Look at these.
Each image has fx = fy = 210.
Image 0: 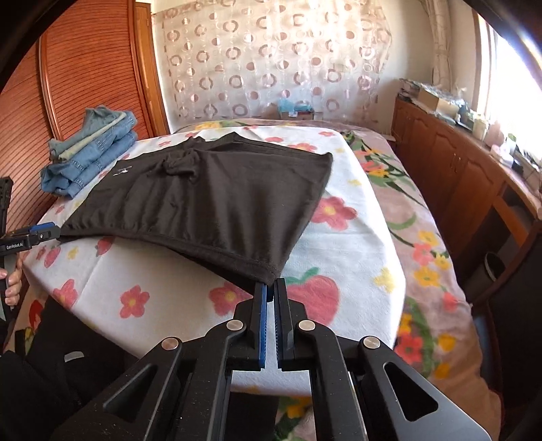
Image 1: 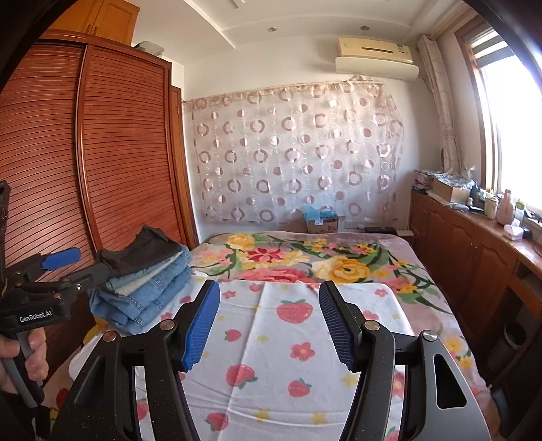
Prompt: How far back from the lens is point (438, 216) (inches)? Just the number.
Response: 51

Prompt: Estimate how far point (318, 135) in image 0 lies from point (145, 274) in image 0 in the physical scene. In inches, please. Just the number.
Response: 16

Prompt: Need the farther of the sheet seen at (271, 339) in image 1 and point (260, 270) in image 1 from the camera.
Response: point (260, 270) in image 1

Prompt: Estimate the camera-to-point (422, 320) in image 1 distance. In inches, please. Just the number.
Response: 24

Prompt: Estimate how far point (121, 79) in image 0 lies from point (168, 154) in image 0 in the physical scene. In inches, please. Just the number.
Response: 42

